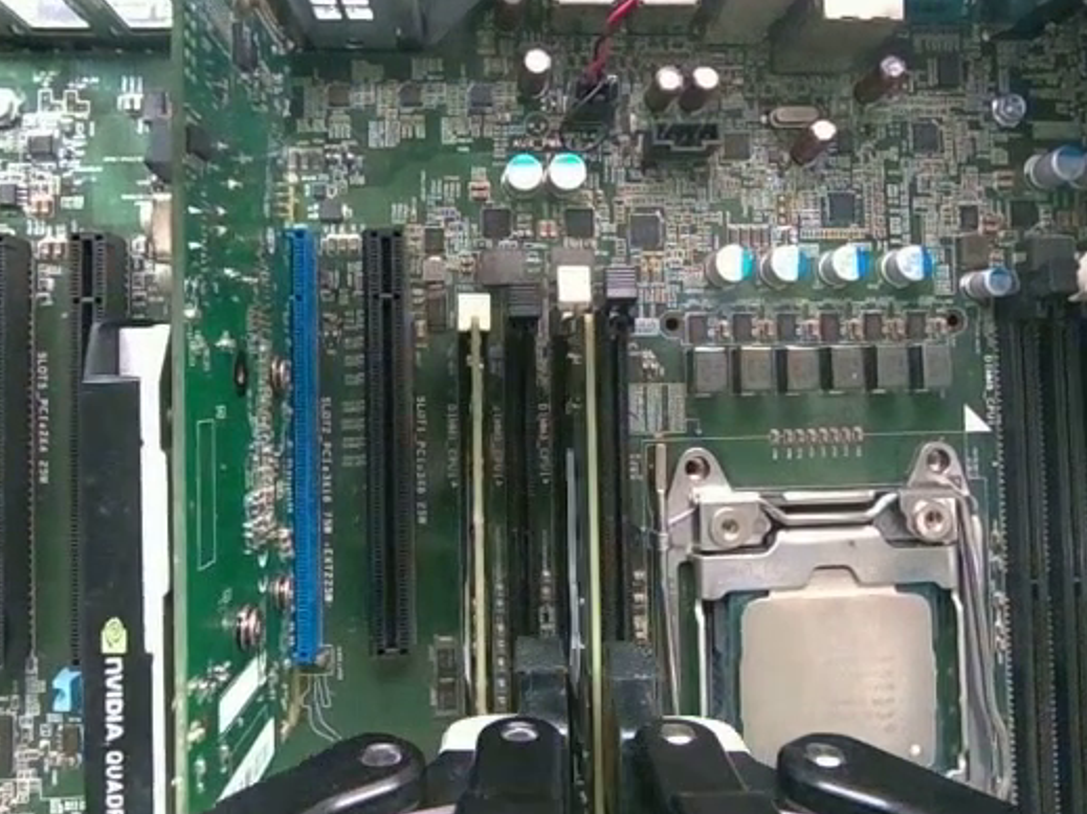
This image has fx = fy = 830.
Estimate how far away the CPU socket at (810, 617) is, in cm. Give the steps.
Real span ≈ 7.4 cm
Edge pixels: (666, 621), (989, 613)
Span in pixels = sqrt((989 - 666)^2 + (621 - 613)^2) = 323 px
Depth = focal length * real span / span in pixels = 830 * 7.4 / 323 = 19.0 cm
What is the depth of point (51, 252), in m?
0.179
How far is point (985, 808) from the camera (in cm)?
8.8
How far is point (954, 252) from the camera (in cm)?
19.2
